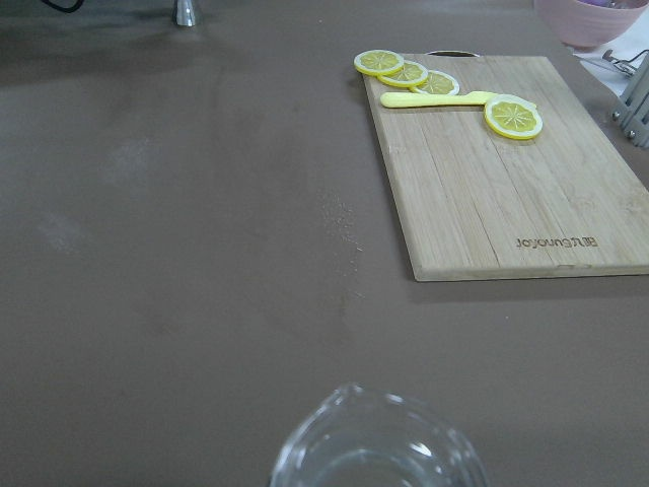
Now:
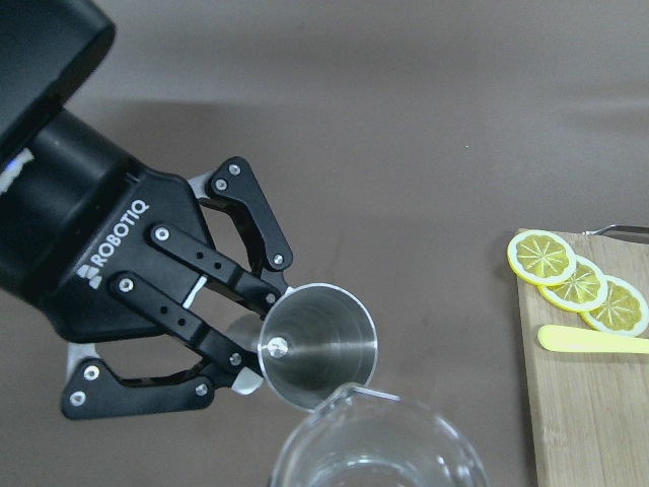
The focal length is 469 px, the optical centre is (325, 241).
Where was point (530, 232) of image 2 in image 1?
[370, 51]
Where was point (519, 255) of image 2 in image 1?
[363, 62]
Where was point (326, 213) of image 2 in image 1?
[208, 58]
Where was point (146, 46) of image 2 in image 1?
out of view
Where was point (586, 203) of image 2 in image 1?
[413, 47]
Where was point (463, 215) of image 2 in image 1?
[321, 55]
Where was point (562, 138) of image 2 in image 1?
[392, 16]
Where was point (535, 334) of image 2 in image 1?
[379, 100]
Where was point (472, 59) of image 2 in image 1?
out of view
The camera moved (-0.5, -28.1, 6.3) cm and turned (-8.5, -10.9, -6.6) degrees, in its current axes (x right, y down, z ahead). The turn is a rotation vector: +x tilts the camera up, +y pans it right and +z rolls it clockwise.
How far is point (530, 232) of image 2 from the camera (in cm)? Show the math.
Same point in image 1: (370, 51)
Lens distortion: small
With the camera's turn undone = (370, 51) rotated by (8.5, 10.9, 6.6) degrees = (499, -34)
Shift in y = -34 - 232 = -266 px
Pixels from centre = -34 - 241 = -275 px
Depth = (focal length * move down - pixels from centre * move ahead) / shift = (469 * (-28.1) - (-275) * 6.3) / (-266) = (-13178.9 - (-1732.5)) / (-266) = -11446.4 / (-266) = 43.0 cm
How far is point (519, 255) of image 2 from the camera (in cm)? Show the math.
Same point in image 1: (363, 62)
Lens distortion: small
With the camera's turn undone = (363, 62) rotated by (8.5, 10.9, 6.6) degrees = (489, -21)
Shift in y = -21 - 255 = -276 px
Pixels from centre = -21 - 241 = -262 px
Depth = (focal length * move down - pixels from centre * move ahead) / shift = (469 * (-28.1) - (-262) * 6.3) / (-276) = (-13178.9 - (-1650.6)) / (-276) = -11528.3 / (-276) = 41.8 cm
